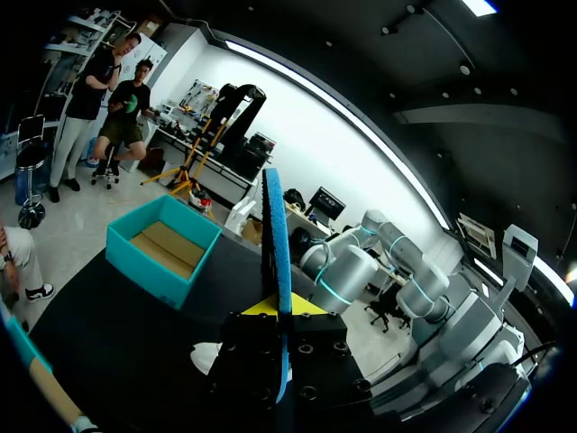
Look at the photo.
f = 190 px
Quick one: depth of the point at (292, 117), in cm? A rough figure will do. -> That's 286 cm.
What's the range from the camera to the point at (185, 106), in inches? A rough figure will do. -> It's 100 in away.
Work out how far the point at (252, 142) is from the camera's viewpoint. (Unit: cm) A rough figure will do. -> Somewhere near 261 cm.
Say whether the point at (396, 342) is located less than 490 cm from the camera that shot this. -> yes
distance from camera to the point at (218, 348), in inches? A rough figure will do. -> That's 16 in.
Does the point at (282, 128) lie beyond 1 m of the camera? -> yes
